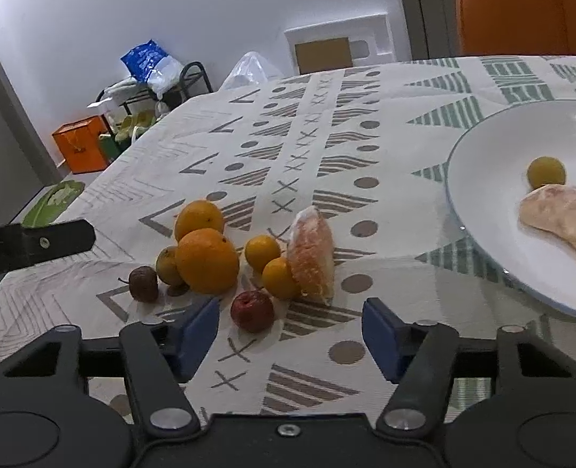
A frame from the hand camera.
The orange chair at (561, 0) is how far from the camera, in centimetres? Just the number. 51.3
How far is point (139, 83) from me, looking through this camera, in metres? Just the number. 1.812
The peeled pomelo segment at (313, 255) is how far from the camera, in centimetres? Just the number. 21.5
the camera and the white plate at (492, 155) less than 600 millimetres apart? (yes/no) yes
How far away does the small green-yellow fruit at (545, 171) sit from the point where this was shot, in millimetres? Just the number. 219
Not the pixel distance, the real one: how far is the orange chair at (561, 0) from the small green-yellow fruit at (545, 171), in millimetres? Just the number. 594
